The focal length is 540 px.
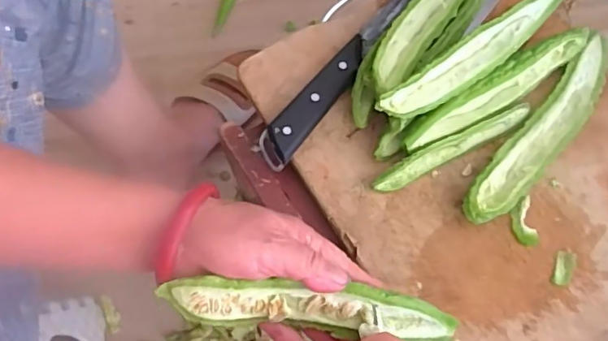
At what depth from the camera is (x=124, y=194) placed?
33.0 centimetres

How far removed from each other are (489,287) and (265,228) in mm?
209

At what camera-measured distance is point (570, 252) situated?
17.20 inches

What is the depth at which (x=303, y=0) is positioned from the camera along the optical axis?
2.665 feet

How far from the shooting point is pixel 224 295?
324 millimetres

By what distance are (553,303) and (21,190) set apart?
0.389 meters

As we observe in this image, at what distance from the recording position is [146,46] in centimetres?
77.8

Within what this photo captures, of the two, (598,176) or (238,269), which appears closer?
(238,269)

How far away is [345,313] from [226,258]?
0.287 feet

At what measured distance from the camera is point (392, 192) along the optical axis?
1.497 feet

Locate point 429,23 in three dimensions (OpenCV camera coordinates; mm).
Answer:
(111, -130, 476)

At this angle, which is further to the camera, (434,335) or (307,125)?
(307,125)

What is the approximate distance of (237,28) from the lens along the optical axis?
2.602ft

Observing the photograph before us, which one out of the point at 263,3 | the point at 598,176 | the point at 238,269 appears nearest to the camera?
the point at 238,269

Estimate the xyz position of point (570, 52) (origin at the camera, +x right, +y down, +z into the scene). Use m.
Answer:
(0.236, -0.105, 0.477)

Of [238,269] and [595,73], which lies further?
[595,73]

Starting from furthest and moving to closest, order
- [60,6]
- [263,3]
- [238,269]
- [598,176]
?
[263,3] → [598,176] → [60,6] → [238,269]

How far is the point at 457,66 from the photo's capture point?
437 millimetres

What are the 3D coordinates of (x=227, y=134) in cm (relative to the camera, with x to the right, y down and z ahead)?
(-6.9, -3.3, 48.7)

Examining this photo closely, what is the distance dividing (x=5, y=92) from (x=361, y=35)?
295mm

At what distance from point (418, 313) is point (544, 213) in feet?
0.555

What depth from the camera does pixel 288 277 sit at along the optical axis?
0.325 m

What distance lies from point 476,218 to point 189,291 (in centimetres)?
23.8
